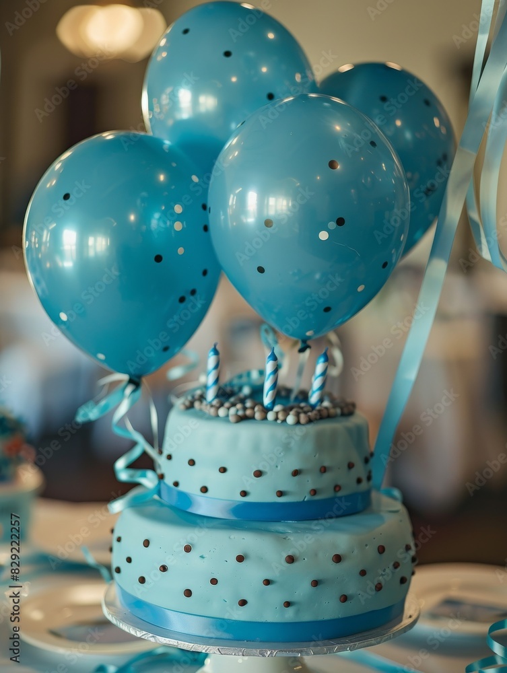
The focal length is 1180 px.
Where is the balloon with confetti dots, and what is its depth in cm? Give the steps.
Location: (308, 213)
Opposite edges: (304, 340), (310, 93)
Size in the image = sqrt((310 - 304)^2 + (340 - 93)^2) = 247 px
Actual size: about 18.1 cm
Depth = focal length * actual size / size in the image = 1180 * 18.1 / 247 = 86.5 cm
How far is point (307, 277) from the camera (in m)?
0.868
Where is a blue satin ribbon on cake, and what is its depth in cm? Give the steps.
Location: (255, 627)
Opposite edges: (120, 601), (398, 615)
Size in the image = sqrt((398 - 120)^2 + (615 - 601)^2) = 278 px
Actual size: about 21.4 cm
Depth = focal length * actual size / size in the image = 1180 * 21.4 / 278 = 90.8 cm
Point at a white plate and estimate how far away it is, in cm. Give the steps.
Location: (74, 621)
Opposite edges: (23, 597), (147, 651)
Size in the image = sqrt((147 - 23)^2 + (651 - 597)^2) = 135 px
Actual size: about 12.9 cm
Depth = focal length * actual size / size in the image = 1180 * 12.9 / 135 = 112.8 cm
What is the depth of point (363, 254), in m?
0.869
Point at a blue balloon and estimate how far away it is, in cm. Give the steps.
Location: (122, 250)
Opposite edges: (104, 133), (141, 375)
Size in the image = sqrt((141 - 104)^2 + (375 - 133)^2) = 245 px
Actual size: about 19.1 cm
Depth = focal length * actual size / size in the image = 1180 * 19.1 / 245 = 92.0 cm
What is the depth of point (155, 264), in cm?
91.6
